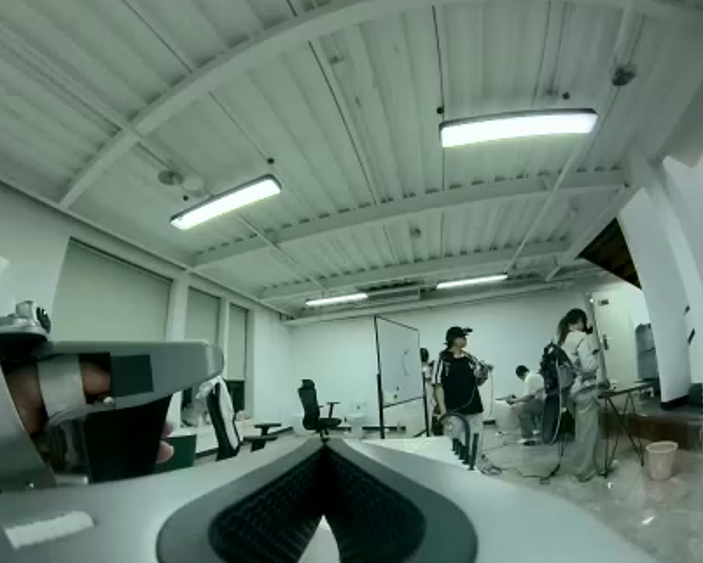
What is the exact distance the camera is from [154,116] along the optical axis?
4.161 feet

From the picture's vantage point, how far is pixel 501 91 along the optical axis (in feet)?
5.117

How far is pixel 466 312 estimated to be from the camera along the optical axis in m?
4.938

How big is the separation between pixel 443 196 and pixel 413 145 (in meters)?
0.693

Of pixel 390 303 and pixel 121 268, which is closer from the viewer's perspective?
pixel 121 268

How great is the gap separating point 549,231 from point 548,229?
9.4cm

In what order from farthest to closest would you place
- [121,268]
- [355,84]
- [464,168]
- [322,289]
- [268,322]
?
[268,322] > [322,289] > [121,268] > [464,168] > [355,84]

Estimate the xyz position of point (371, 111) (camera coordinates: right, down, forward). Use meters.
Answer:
(0.156, -1.224, 1.755)

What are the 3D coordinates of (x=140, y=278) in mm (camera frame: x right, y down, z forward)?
(-2753, -94, 2881)

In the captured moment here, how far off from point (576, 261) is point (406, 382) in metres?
3.678

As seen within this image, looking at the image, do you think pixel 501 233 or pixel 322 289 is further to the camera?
pixel 322 289

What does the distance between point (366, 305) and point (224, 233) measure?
2.921 m

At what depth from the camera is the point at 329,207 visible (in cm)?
278.3

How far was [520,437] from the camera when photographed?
3.119 metres

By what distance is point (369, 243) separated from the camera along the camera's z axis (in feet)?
11.835

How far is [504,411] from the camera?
3843 millimetres

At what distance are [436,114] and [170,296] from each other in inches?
147.31

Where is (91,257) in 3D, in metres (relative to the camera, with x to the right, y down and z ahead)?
(-3.027, -0.364, 2.304)

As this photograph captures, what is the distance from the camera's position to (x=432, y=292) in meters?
4.995

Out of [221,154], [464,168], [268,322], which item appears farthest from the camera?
[268,322]

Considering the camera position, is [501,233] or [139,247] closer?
[139,247]

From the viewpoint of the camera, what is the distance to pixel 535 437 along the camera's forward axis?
284.3 centimetres

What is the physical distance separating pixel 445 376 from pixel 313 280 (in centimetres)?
273.5
